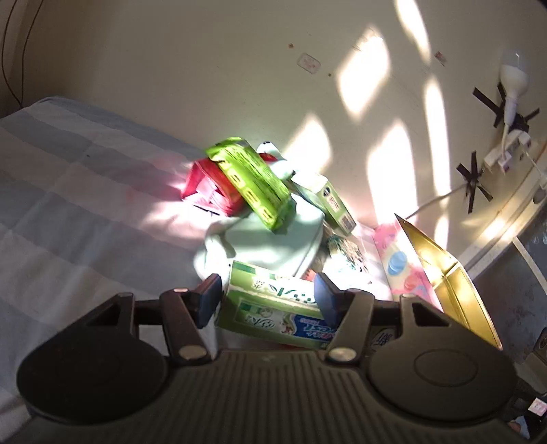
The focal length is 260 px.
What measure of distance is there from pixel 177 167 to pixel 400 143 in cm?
40.7

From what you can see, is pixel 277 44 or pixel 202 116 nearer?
pixel 277 44

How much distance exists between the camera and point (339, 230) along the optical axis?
1.295 feet

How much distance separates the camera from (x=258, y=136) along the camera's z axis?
1.385 feet

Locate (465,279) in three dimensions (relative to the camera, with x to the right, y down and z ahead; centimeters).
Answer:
(52.4, 15.9, 51.1)

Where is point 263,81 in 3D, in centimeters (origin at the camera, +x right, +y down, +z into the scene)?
(-0.6, -21.9, 36.3)

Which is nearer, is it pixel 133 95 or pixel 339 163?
pixel 133 95

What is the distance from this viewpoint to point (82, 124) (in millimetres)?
290

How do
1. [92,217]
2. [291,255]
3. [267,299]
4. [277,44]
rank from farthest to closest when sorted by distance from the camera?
[277,44] → [291,255] → [92,217] → [267,299]

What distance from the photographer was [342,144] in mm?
439

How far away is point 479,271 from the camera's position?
0.624 metres

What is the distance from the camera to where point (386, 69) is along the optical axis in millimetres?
346

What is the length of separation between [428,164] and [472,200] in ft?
0.779

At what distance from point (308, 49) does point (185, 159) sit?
0.259m

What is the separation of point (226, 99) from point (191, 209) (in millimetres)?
203

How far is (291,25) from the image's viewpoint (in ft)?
0.995

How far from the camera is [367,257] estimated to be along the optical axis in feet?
1.423

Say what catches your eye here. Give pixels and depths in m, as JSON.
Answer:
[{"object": "gold open box", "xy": [455, 283], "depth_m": 0.541}, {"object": "small green carton", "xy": [334, 204], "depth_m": 0.351}, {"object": "red packet", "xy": [208, 187], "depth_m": 0.283}, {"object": "striped bedsheet", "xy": [85, 212], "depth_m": 0.204}, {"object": "lime-green packet", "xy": [252, 180], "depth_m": 0.293}, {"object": "green toothpaste box", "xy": [273, 307], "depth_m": 0.130}]
